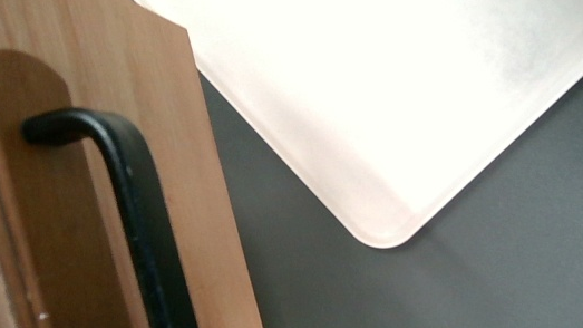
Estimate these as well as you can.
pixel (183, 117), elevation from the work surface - 175 millimetres
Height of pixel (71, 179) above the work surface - 252 millimetres
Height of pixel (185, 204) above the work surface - 194 millimetres
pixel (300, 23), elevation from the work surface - 0 millimetres
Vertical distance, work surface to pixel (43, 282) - 272 millimetres
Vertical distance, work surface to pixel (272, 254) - 0 millimetres
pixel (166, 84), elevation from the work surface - 182 millimetres
